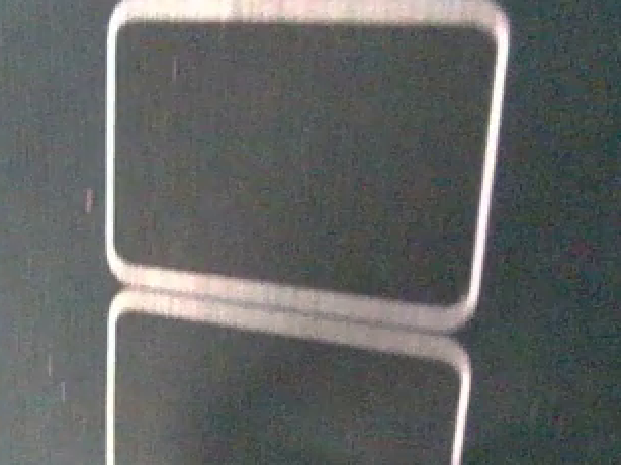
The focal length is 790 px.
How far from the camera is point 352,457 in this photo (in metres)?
0.093

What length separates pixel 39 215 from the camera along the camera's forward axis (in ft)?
0.332

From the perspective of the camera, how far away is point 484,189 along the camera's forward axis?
85 millimetres

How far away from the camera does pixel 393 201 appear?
0.088m

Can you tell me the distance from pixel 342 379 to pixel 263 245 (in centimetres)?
1.8

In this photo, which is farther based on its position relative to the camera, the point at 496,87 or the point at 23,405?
the point at 23,405

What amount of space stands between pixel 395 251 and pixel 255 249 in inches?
0.64

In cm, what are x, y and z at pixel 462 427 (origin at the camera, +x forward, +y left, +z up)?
(8.9, -1.7, -2.2)

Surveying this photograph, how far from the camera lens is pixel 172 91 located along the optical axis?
0.306 feet

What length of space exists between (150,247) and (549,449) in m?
0.051

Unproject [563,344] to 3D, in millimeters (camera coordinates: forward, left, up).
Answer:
(85, -26, -12)

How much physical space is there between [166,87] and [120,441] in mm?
47

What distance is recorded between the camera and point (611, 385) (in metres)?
0.084

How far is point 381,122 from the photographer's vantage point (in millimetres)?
87

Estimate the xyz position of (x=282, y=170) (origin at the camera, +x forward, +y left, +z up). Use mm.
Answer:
(91, 3, 7)

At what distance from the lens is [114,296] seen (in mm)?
100

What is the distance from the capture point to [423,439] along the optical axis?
9.1cm

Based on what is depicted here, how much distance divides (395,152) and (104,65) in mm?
37

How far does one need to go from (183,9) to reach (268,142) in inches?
0.72
